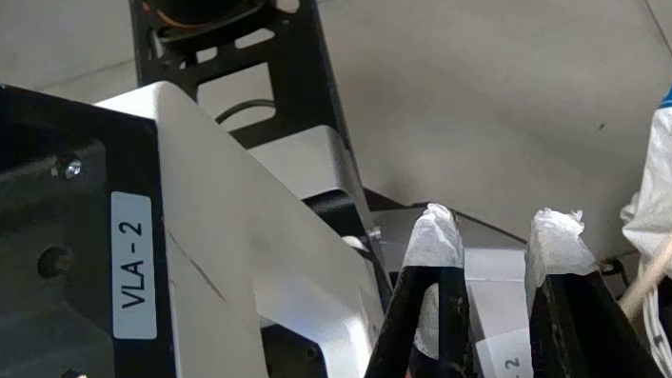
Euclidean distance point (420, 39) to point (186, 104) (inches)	35.3
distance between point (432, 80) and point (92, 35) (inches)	26.8
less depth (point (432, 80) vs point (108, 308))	point (108, 308)
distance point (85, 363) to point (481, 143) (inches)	33.6
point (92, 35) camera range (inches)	51.3
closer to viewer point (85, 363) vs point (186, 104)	point (85, 363)
